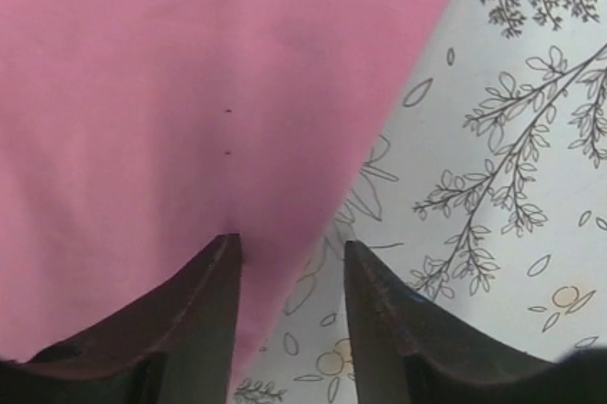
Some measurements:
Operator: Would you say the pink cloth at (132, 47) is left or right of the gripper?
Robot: left
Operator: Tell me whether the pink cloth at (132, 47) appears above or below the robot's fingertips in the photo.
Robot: above
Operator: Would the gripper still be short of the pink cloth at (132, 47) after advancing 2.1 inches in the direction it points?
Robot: nope
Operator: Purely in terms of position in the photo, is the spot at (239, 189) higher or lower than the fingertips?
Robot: higher
